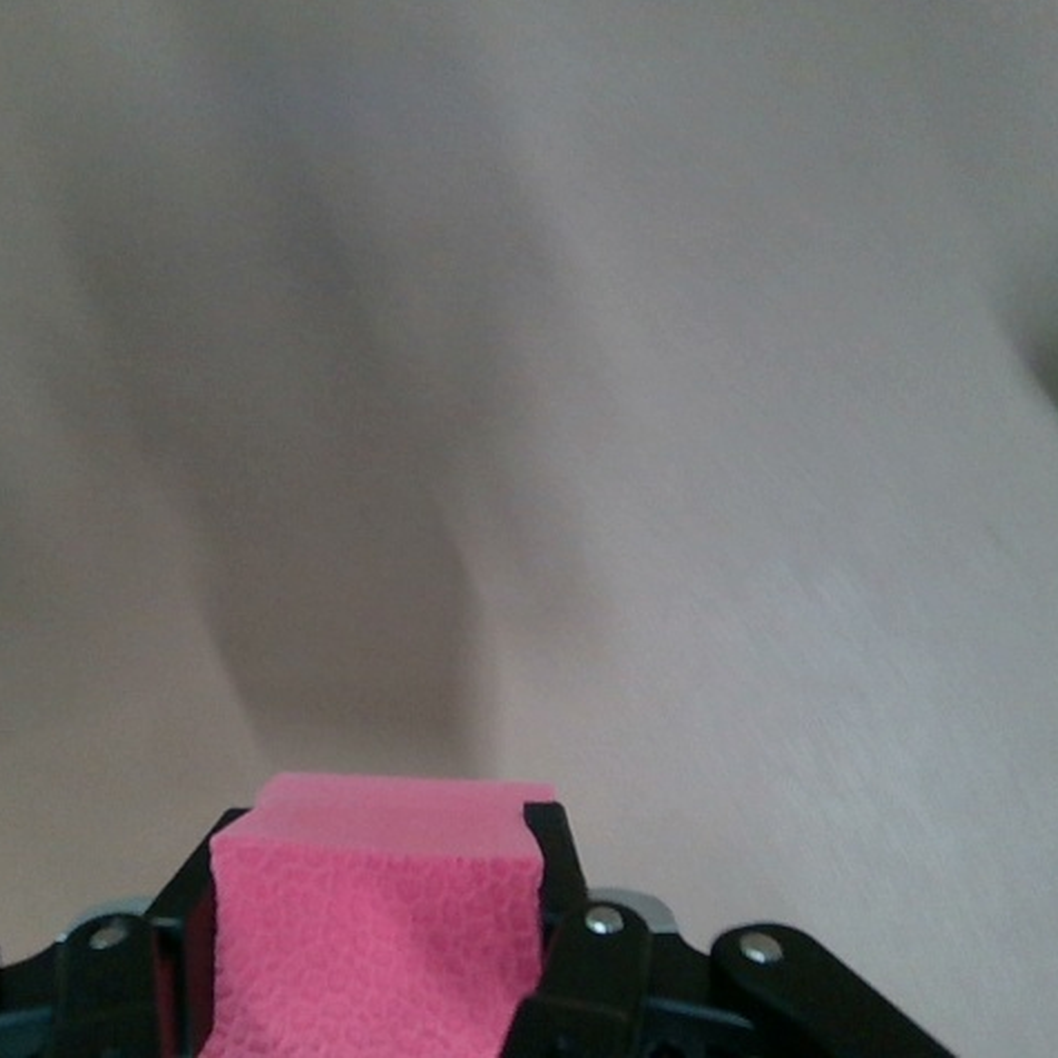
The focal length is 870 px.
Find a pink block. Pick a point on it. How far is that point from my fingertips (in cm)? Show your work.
Where the fingertips would meet: at (391, 840), depth ≈ 16.4 cm
Pink block: at (377, 896), depth ≈ 12.5 cm
Forward = object depth − fingertip depth = 12.5 − 16.4 = -3.9 cm
Right of the fingertips ≈ 0.0 cm
Down from the fingertips ≈ -0.6 cm
Total distance = √(forward² + right² + down²) = √((-3.9)² + 0.0² + (-0.6)²) = 3.9 cm
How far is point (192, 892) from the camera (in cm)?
12.6
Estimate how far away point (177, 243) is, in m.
0.251
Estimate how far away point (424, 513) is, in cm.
24.5
